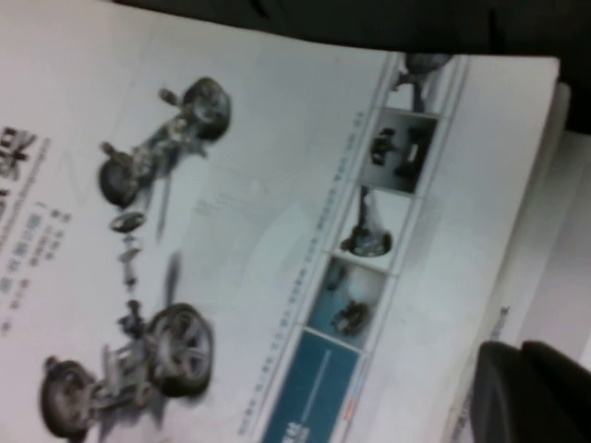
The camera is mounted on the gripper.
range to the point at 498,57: 0.185 m
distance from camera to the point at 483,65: 0.193 m
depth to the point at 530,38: 0.154 m
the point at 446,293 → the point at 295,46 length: 0.113 m
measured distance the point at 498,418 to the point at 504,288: 0.096 m
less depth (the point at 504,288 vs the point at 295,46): The point at 504,288
